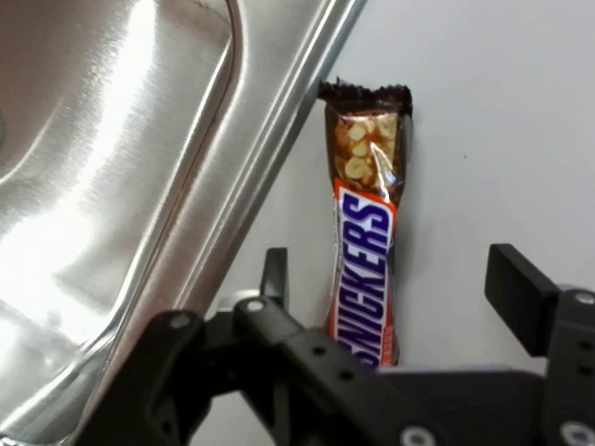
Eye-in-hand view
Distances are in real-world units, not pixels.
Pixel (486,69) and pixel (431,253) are 7.6 centimetres apart.
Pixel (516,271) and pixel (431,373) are 6.0 centimetres apart.
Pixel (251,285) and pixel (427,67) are 12.2 centimetres apart.
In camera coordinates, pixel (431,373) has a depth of 9.4 centimetres.
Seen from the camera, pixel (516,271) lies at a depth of 13.7 centimetres.
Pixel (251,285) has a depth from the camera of 21.5 centimetres.
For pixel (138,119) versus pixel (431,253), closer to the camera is pixel (431,253).
